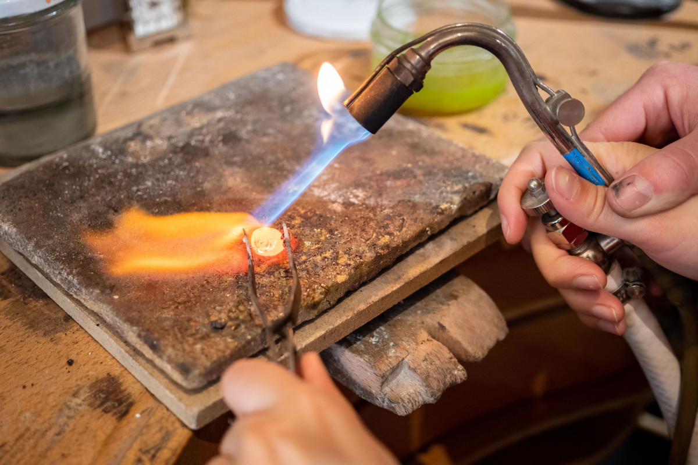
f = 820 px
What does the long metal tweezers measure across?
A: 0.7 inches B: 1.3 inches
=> A
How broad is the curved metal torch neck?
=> 0.4 inches
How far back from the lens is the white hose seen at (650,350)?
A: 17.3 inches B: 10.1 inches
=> A
